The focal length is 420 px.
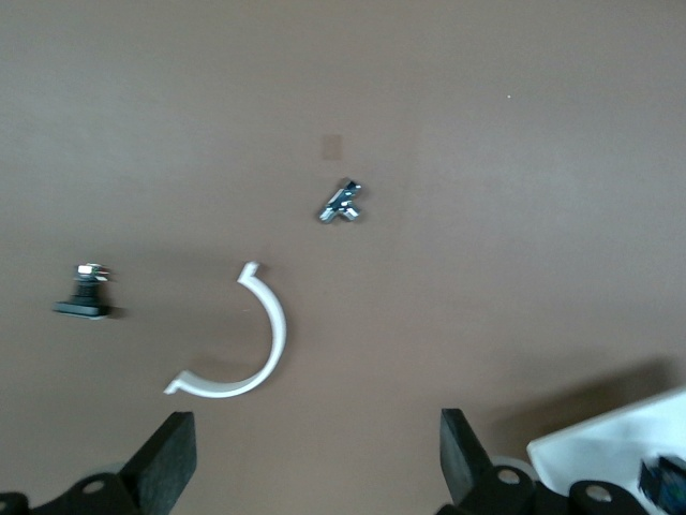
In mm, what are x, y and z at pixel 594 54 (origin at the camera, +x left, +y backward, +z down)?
(-288, -478, -241)

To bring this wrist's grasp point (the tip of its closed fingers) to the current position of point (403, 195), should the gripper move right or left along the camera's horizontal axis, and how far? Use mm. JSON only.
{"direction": "right", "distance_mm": 79}

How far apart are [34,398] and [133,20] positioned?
0.488m

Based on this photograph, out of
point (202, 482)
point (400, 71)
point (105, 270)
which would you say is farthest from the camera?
point (202, 482)

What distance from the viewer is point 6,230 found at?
1.674 feet

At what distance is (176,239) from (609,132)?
1.761ft

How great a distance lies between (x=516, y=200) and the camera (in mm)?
500

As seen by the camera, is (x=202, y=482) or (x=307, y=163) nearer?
(x=307, y=163)

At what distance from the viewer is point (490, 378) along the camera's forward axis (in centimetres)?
52.7

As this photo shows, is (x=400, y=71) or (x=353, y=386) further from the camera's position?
(x=353, y=386)

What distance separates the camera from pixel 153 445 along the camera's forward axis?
12.5cm

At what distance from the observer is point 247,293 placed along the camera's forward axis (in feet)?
1.697

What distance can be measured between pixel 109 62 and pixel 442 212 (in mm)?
432

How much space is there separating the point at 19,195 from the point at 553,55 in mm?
661

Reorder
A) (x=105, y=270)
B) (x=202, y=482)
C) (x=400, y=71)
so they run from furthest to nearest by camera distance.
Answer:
(x=202, y=482), (x=105, y=270), (x=400, y=71)

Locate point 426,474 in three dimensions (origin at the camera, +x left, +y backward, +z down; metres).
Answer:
(-0.105, -0.544, 0.280)

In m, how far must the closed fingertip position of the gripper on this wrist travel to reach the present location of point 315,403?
0.389

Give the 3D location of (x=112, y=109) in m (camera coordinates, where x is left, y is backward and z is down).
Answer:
(0.279, -0.491, -0.181)

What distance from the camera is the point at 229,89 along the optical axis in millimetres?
487

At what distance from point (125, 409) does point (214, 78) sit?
16.98 inches

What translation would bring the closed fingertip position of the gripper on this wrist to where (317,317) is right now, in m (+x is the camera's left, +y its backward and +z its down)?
(0.025, -0.355, 0.006)

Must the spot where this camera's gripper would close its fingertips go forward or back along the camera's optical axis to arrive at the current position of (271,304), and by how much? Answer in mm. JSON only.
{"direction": "forward", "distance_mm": 343}

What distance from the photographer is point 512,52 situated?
47.9 centimetres

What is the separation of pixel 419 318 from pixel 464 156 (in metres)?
0.204

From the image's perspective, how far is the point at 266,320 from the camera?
1.709 feet

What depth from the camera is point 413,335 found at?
52.1cm

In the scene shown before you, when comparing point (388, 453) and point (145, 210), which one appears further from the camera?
point (388, 453)
